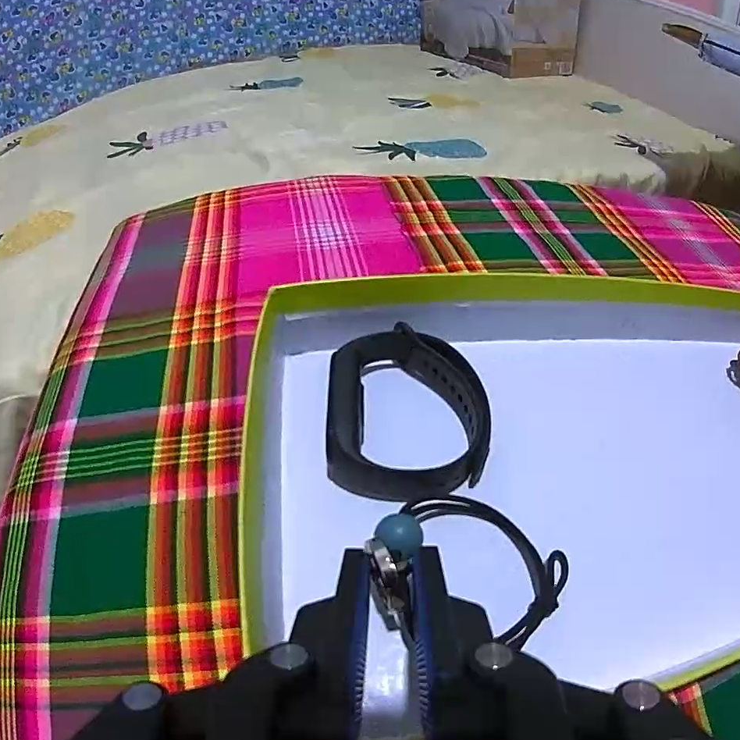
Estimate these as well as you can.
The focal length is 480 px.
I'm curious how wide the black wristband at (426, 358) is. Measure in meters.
About 0.053 m

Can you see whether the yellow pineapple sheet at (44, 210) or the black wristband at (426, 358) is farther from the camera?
The yellow pineapple sheet

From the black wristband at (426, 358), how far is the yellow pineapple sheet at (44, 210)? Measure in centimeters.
About 59.7 cm

